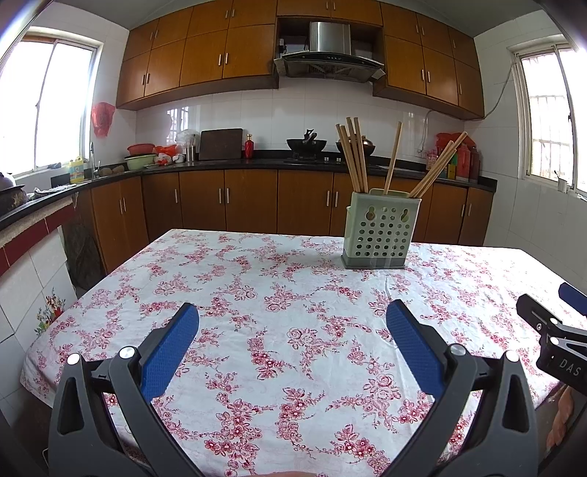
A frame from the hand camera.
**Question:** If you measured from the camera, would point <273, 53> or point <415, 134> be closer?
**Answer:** Point <273, 53>

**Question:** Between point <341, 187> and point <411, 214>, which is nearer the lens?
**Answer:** Point <411, 214>

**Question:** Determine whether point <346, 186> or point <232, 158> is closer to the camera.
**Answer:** Point <346, 186>

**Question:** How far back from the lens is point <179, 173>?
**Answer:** 1.49 m

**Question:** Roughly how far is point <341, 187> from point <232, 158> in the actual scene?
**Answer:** 1.04 m

